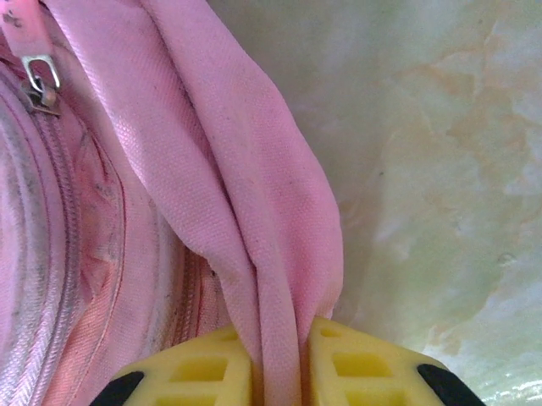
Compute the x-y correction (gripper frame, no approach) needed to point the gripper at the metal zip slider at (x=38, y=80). 7.2 cm to the left, 6.5 cm up
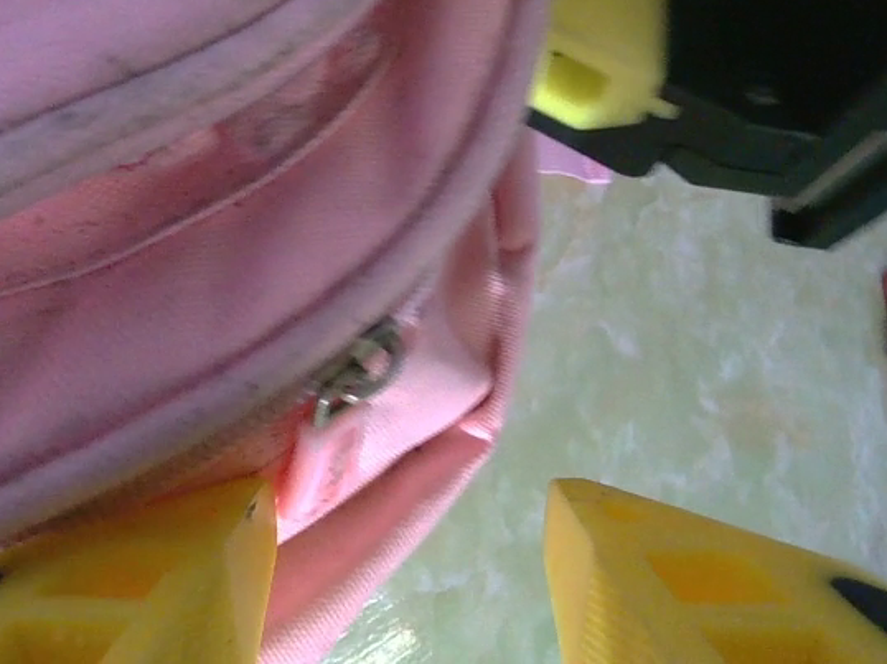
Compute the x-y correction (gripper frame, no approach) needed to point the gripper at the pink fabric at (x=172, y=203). 2.7 cm to the left, 4.3 cm up
